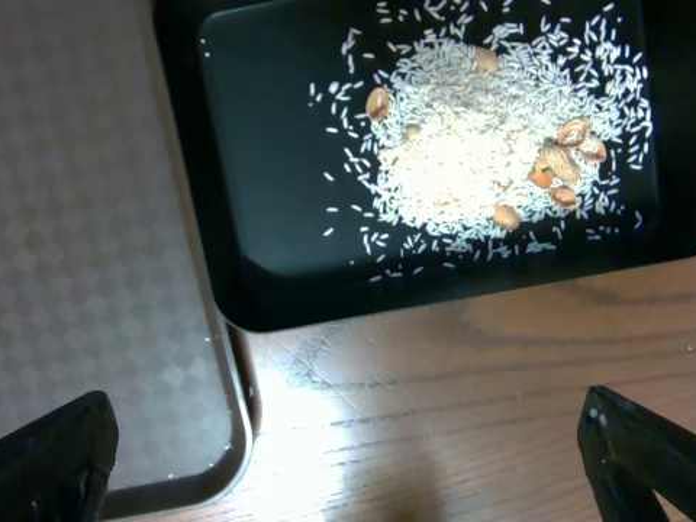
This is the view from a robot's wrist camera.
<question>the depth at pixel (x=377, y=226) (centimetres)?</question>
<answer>Around 28 cm.</answer>
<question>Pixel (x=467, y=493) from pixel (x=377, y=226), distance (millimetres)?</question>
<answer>184 mm or so.</answer>
